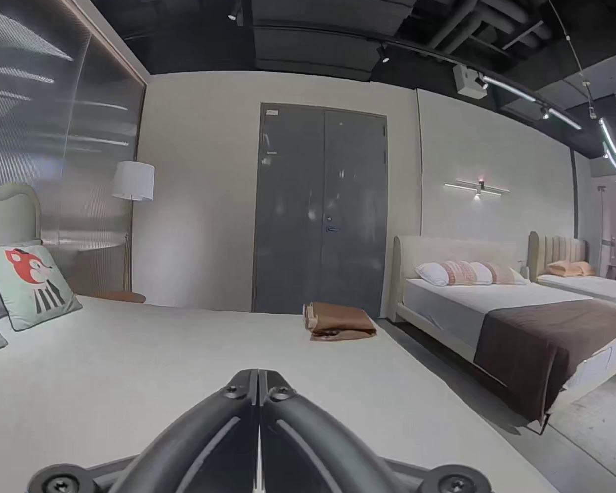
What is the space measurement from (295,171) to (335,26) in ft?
5.029

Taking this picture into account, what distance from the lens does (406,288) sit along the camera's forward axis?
282.8 cm

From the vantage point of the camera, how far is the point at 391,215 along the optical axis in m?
3.117

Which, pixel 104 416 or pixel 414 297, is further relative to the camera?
pixel 414 297

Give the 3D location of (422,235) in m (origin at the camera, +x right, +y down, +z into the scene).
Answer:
(1.349, -0.131, 3.175)

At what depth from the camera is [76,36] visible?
1.234m

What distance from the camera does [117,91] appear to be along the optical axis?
2.061 meters

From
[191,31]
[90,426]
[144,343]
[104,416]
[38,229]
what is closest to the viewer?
[90,426]

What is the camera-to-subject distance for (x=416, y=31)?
114.29 inches

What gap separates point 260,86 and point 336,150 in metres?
1.121

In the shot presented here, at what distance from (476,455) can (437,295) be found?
1.989m

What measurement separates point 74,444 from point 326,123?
3228 millimetres

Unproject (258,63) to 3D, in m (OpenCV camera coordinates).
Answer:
(-0.494, -2.059, 2.724)

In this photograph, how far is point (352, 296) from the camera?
3119 mm

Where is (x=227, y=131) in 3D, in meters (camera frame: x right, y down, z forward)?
(-0.842, -1.252, 2.805)

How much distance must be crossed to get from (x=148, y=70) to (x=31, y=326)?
10.687 ft

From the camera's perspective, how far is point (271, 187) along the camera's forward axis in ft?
9.547

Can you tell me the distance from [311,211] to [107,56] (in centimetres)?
258.6

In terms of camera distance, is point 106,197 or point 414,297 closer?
point 106,197

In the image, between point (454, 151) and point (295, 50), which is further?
point (454, 151)

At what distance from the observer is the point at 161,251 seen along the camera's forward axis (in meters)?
2.740

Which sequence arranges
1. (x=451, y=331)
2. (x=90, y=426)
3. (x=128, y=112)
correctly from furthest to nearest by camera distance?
1. (x=128, y=112)
2. (x=451, y=331)
3. (x=90, y=426)

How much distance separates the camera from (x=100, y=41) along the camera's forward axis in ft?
5.074
